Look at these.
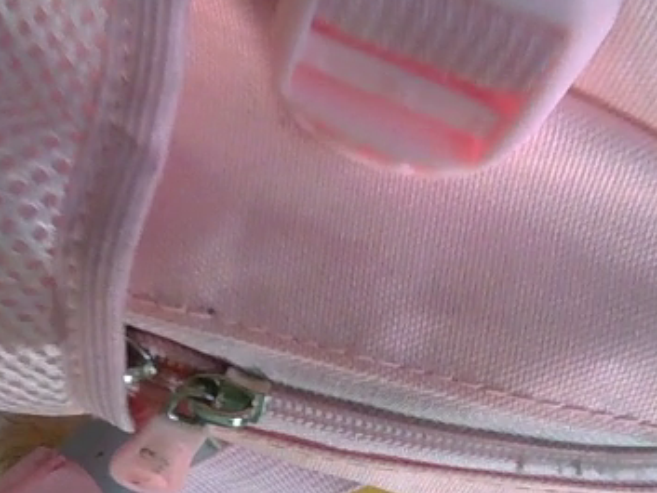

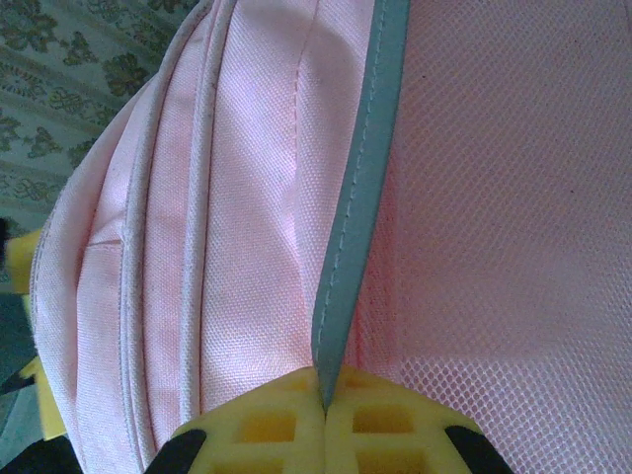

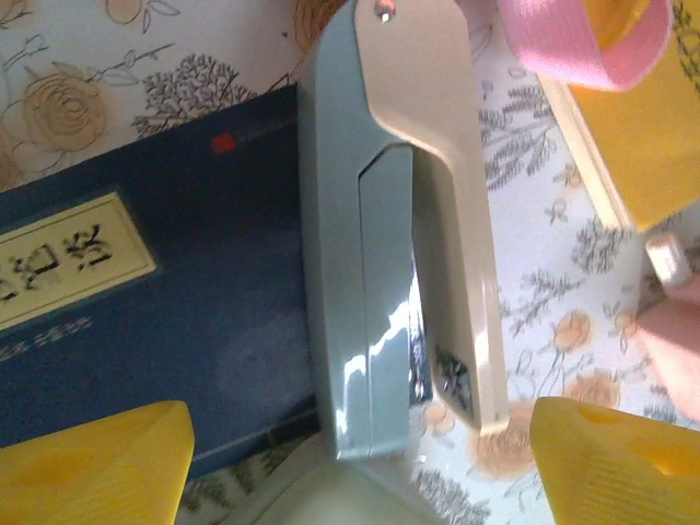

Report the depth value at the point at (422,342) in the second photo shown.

Depth: 9.9 cm.

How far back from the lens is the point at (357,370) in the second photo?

It's 8.5 cm away.

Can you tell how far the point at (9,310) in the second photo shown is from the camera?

Close to 24.6 cm.

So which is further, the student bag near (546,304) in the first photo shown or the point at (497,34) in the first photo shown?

I'd go with the student bag near (546,304) in the first photo shown.

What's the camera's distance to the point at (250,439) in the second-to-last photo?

Depth: 6.6 cm.

